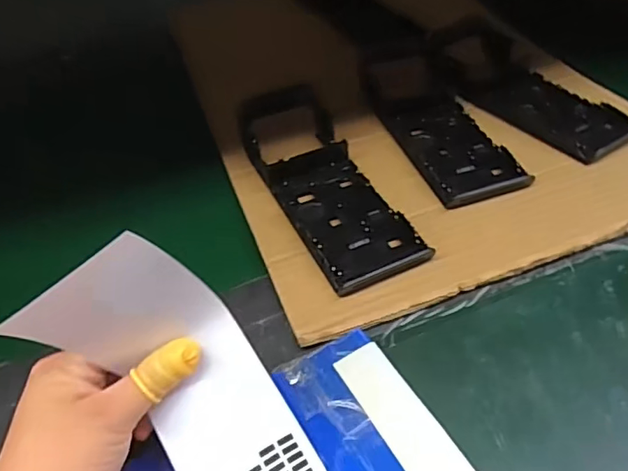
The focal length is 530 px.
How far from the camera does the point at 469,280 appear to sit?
1.203ft

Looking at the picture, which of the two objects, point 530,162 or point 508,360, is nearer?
point 508,360

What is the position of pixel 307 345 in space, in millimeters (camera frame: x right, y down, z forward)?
(-4, 71, 345)

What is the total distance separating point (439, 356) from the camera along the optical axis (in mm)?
339

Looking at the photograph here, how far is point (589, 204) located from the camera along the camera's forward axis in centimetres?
40.6

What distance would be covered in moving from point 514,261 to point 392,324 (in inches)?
3.98

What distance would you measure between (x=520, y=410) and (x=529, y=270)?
10.2 centimetres

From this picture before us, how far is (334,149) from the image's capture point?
466mm

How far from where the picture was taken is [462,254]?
381mm

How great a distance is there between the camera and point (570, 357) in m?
0.33

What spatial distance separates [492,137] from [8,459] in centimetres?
42.2

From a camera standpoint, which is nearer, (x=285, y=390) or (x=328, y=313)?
(x=285, y=390)

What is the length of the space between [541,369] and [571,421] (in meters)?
0.03

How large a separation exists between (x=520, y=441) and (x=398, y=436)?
71 mm

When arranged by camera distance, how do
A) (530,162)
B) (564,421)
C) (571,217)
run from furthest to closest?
(530,162)
(571,217)
(564,421)

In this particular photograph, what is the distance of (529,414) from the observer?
31.2 centimetres

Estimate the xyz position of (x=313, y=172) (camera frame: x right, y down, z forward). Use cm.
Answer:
(0.0, -5.4, 45.5)

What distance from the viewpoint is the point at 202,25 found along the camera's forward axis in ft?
2.31

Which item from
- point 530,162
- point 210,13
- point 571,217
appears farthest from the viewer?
point 210,13

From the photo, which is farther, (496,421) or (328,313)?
(328,313)

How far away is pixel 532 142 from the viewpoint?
461mm

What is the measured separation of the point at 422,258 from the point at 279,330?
0.11 m

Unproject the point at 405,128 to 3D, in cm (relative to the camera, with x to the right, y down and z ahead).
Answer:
(8.7, -10.1, 49.9)
